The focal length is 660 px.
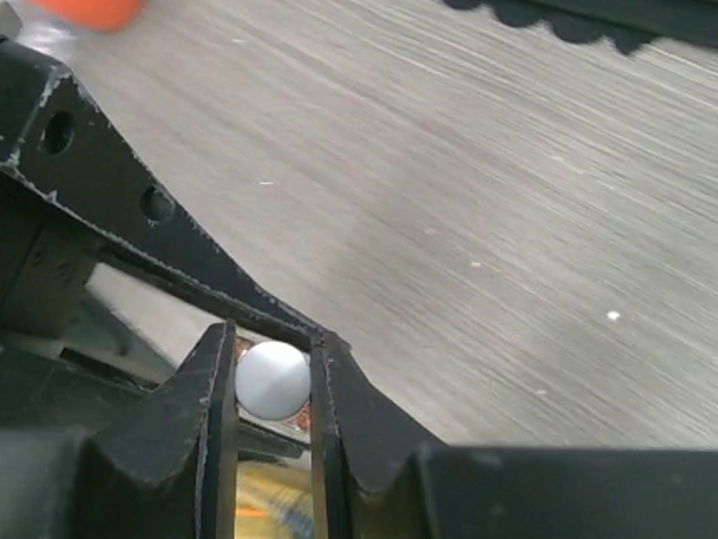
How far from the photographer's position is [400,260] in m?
0.414

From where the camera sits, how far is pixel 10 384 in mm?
117

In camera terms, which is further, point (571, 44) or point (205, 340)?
point (571, 44)

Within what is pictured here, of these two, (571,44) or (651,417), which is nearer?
(651,417)

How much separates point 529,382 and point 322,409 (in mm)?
306

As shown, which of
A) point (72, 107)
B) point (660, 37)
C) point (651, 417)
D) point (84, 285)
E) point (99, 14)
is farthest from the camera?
point (99, 14)

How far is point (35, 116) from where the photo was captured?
10.4 cm

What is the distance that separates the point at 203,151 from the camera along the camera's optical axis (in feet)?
1.535

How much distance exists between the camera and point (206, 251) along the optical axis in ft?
0.498

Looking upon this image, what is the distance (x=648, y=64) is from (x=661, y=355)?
0.540 ft

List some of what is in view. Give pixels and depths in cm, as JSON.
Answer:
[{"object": "small white round cap", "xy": [273, 379], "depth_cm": 12.6}]

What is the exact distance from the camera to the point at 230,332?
0.452 feet

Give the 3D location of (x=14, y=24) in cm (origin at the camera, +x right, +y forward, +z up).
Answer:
(-6.6, 11.9, 4.7)

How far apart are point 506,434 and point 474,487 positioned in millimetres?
366

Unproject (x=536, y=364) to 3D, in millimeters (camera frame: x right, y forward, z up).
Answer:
(99, 383, -54)

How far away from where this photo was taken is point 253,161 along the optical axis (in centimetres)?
45.5

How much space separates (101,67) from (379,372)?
0.330 m

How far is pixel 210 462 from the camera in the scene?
0.079 metres
